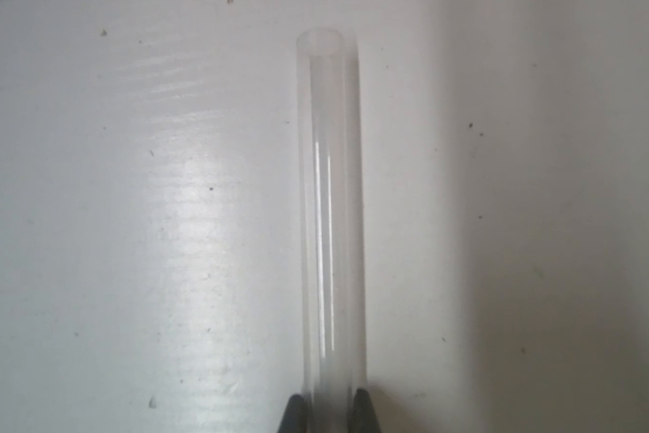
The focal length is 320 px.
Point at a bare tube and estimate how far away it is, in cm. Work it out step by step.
Position in the image: (329, 105)
Edges: (303, 277), (363, 275)
Size in pixels = sqrt((363 - 303)**2 + (277 - 275)**2) = 60 px
Real size ~ 1.8 cm
Distance from the camera = focal length * real size / size in pixels = 320 * 1.8 / 60 = 9.6 cm
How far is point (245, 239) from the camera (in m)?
0.101
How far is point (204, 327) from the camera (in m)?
0.100
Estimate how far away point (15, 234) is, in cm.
10.3
